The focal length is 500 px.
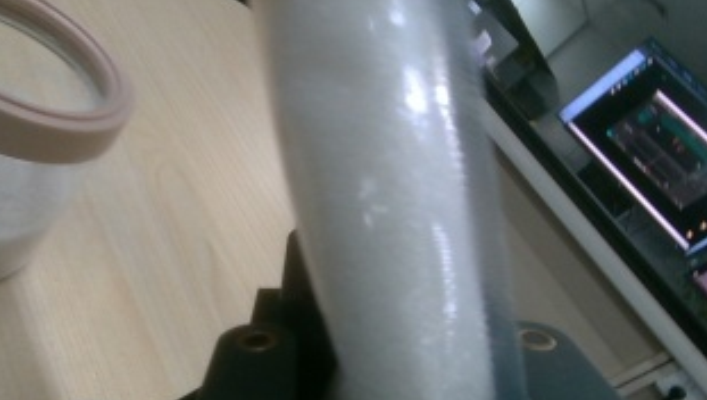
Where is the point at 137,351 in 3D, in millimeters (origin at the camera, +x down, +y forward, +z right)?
(69, 215, -98)

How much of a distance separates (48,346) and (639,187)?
239.8 centimetres

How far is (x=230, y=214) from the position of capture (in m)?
0.34

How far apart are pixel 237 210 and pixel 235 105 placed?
0.500 ft

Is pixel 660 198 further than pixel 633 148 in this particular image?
No

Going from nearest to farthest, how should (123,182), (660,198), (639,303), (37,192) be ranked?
(37,192) < (123,182) < (639,303) < (660,198)

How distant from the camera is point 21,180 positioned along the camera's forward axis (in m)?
0.16

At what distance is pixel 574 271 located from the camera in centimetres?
123.2

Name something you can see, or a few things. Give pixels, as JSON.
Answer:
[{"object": "bag", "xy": [385, 182]}]

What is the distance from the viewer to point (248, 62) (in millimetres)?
563

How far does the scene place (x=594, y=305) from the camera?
1.22 m

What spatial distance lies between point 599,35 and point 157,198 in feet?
9.36

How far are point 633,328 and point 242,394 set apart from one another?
4.454 feet

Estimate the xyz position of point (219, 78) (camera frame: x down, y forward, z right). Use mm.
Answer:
(-118, 478, -131)

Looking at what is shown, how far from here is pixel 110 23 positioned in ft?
1.31

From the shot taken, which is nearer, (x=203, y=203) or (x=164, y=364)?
(x=164, y=364)

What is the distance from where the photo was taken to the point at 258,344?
0.251ft

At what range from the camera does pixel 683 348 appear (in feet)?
3.89
